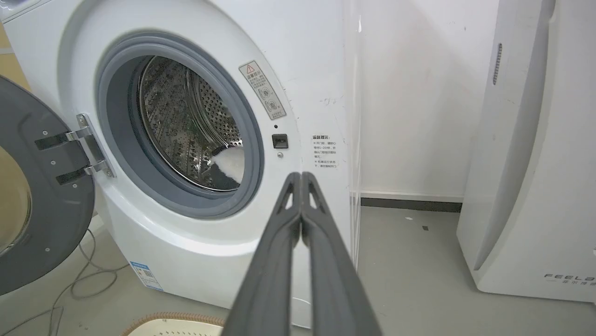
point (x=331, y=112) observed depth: 276 mm
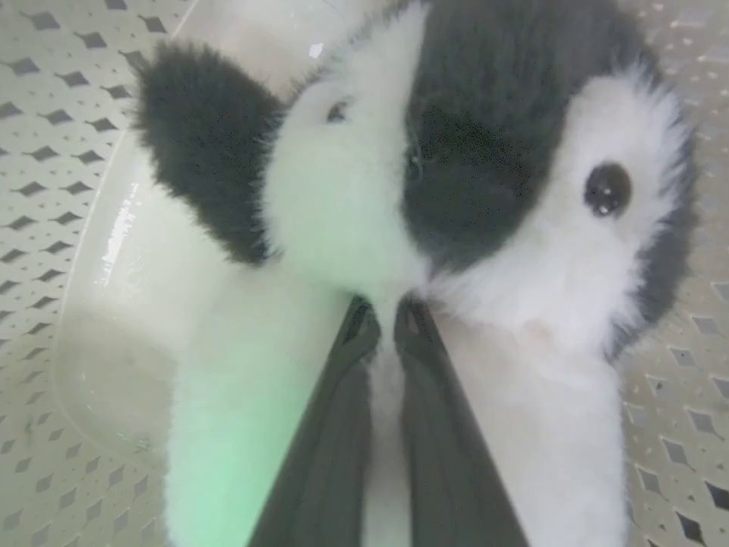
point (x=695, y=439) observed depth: 101 mm
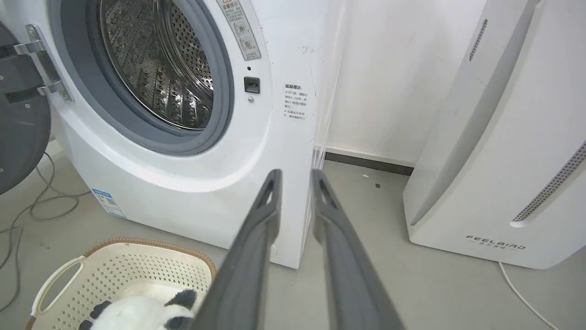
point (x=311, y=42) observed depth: 252 mm
